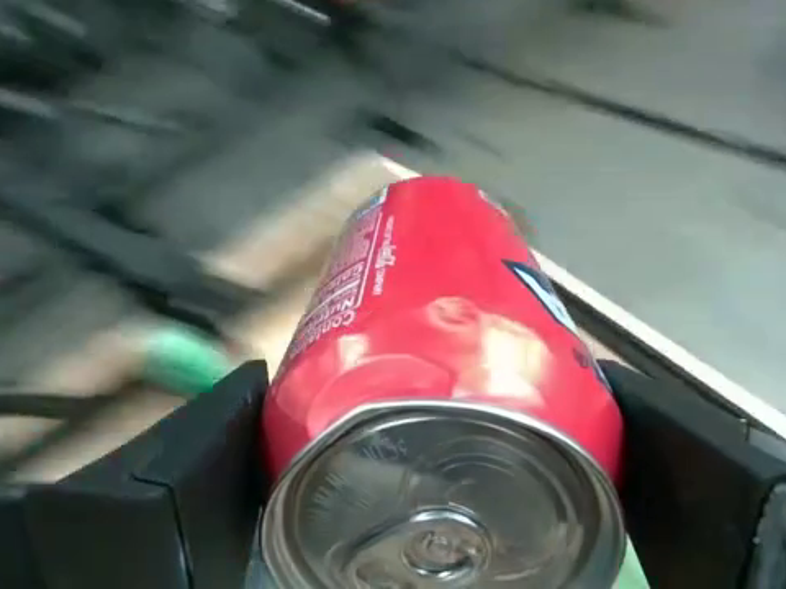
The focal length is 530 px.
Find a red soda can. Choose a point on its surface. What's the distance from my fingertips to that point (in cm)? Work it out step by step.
Where the fingertips would meet: at (445, 385), depth ~ 10.9 cm
Red soda can: at (442, 424), depth ~ 7.5 cm
Forward = object depth - fingertip depth = 7.5 - 10.9 = -3.4 cm
Right of the fingertips ~ -0.4 cm
Down from the fingertips ~ 0.0 cm
Straight-line distance = sqrt(forward**2 + right**2 + down**2) = sqrt((-3.4)**2 + (-0.4)**2 + 0.0**2) = 3.4 cm
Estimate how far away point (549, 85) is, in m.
2.596
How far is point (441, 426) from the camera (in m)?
0.075
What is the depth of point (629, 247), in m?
1.770
